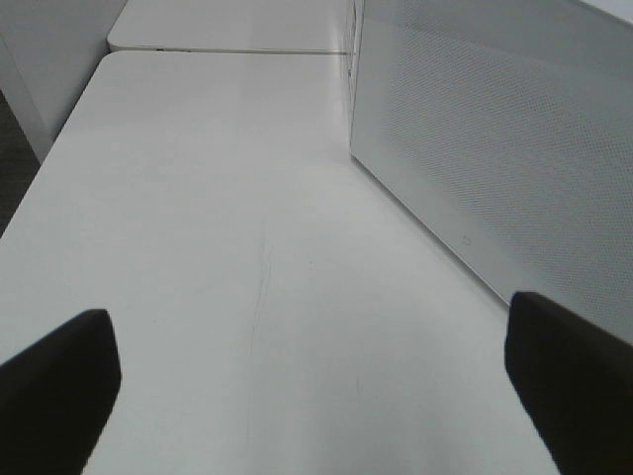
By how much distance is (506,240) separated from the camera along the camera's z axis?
38.5cm

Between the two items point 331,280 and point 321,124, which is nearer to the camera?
point 331,280

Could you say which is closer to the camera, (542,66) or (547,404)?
(547,404)

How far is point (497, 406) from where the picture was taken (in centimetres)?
36.5

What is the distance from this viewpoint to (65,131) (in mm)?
577

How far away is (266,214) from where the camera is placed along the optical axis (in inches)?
19.39

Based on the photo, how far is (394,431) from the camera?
0.351 m

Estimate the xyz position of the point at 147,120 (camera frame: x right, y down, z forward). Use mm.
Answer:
(-202, -116, 594)

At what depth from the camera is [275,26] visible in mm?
755

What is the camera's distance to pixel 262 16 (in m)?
0.776

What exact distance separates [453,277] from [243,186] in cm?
23.2

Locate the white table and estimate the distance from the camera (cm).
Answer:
(199, 198), 50.6 cm

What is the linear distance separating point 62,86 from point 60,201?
0.583 ft

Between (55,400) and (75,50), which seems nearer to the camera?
(55,400)

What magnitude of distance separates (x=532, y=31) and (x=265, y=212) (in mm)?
288

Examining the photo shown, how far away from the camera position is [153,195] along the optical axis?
20.03 inches

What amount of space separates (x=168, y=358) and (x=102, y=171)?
0.246 m

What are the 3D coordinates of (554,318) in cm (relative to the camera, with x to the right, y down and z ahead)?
(5.0, 2.1, 10.3)
